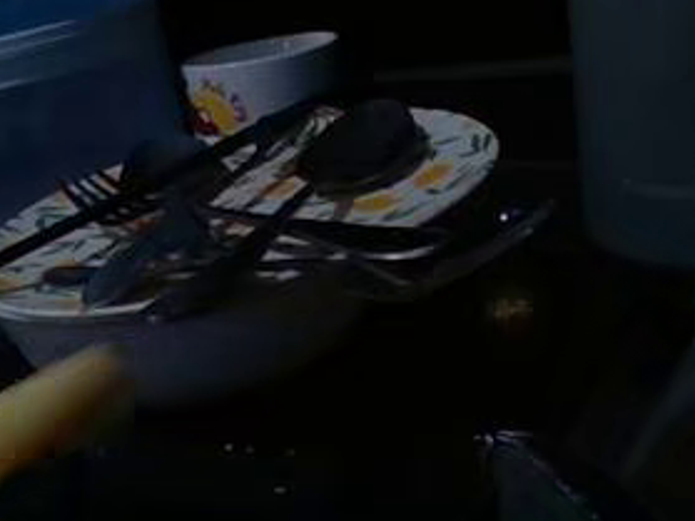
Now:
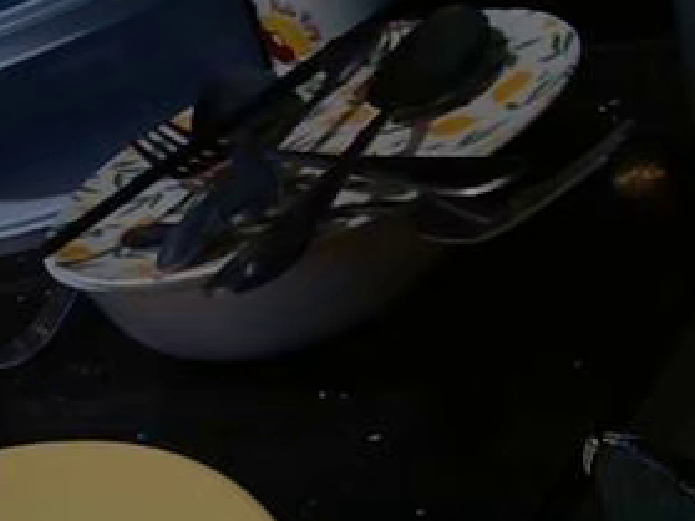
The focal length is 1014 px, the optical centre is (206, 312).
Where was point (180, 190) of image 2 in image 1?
[104, 239]
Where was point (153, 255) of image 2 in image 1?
[76, 293]
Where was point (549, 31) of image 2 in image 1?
[468, 131]
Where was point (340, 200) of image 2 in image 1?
[267, 256]
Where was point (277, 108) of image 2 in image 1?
[205, 173]
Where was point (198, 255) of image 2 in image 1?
[121, 295]
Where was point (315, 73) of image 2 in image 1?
[243, 146]
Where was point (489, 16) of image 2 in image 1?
[413, 113]
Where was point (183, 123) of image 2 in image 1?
[113, 176]
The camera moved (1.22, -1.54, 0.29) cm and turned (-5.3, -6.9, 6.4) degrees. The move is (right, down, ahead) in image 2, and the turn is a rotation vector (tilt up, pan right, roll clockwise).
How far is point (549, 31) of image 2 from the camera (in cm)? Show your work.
Match in image 1: (468, 131)
Lens distortion: small
Without the rotation = (468, 131) rotated by (5.3, 6.9, -6.4) degrees = (582, -14)
Parallax in y = -14 − 31 = -45 px
Pixels from centre = -14 − 312 = -326 px
Depth = (focal length × move down − pixels from centre × move ahead) / parallax = (1014 × (-1.54) − (-326) × 0.29) / (-45) = (-1561.56 − (-94.54)) / (-45) = -1467.02 / (-45) = 32.6 cm
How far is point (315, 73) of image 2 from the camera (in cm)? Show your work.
Match in image 1: (243, 146)
Lens distortion: small
Without the rotation = (243, 146) rotated by (5.3, 6.9, -6.4) degrees = (343, 35)
Parallax in y = 35 − 73 = -38 px
Pixels from centre = 35 − 312 = -277 px
Depth = (focal length × move down − pixels from centre × move ahead) / parallax = (1014 × (-1.54) − (-277) × 0.29) / (-38) = (-1561.56 − (-80.33)) / (-38) = -1481.23 / (-38) = 39.0 cm
